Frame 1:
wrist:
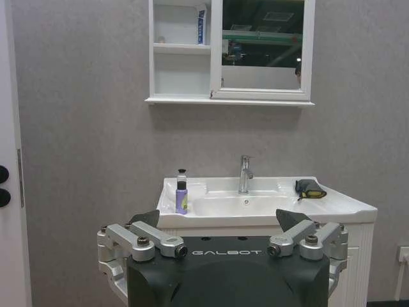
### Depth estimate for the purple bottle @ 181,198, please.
3.1 feet

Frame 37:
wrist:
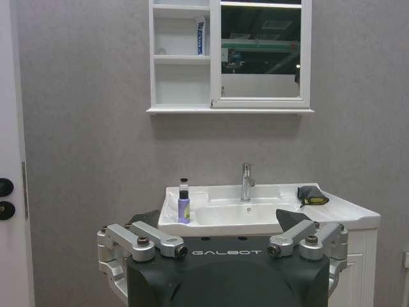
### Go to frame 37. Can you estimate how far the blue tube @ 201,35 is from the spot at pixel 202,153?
1.9 feet

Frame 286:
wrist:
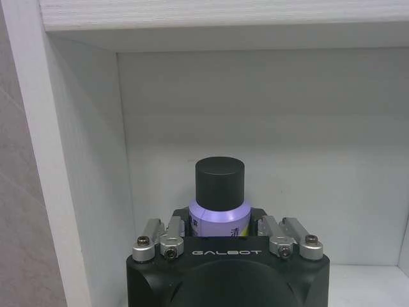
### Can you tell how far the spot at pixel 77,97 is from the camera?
0.5 feet

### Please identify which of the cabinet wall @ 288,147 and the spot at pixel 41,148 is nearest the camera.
The spot at pixel 41,148

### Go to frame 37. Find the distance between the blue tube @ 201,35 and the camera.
4.0 feet

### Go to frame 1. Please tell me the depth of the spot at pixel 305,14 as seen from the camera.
3.8 feet

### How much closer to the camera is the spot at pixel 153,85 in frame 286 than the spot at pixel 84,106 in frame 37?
3.3 feet

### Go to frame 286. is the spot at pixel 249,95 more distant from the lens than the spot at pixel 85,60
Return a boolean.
True

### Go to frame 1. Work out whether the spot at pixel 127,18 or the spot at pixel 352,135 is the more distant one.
The spot at pixel 352,135

